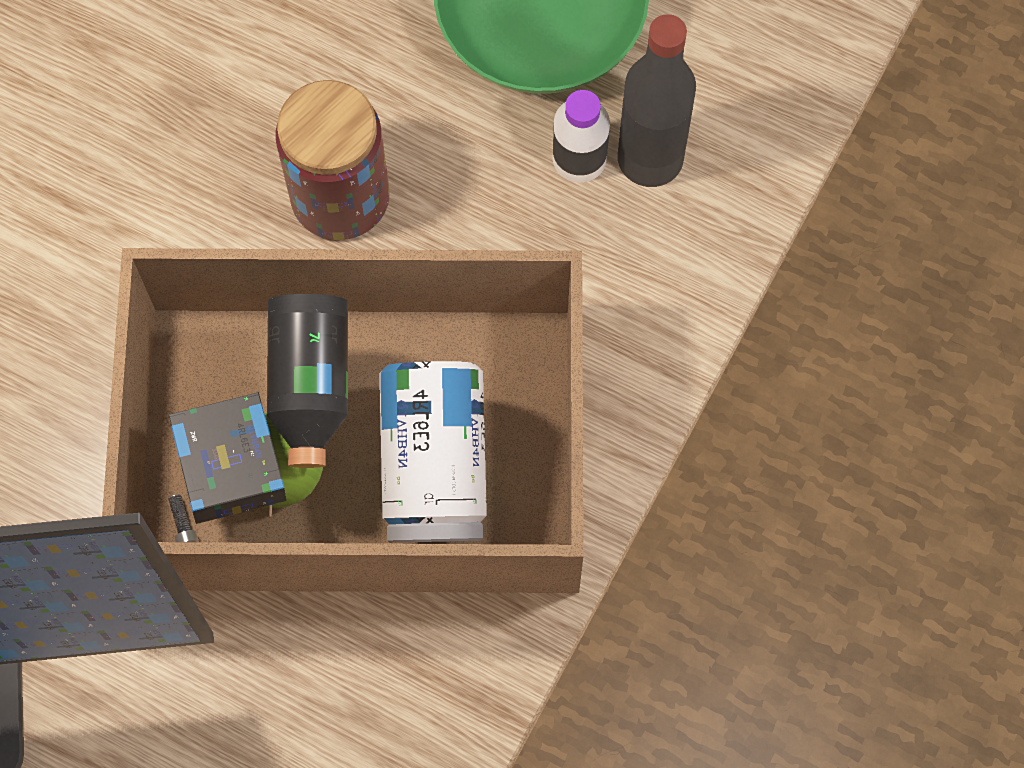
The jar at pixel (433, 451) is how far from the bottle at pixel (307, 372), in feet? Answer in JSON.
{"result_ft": 0.4}
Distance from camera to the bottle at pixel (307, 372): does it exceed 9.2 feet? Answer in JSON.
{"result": false}
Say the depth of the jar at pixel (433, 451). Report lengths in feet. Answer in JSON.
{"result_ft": 5.5}
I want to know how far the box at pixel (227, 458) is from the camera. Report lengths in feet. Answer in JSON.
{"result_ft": 5.5}
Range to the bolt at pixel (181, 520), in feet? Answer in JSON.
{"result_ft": 5.8}
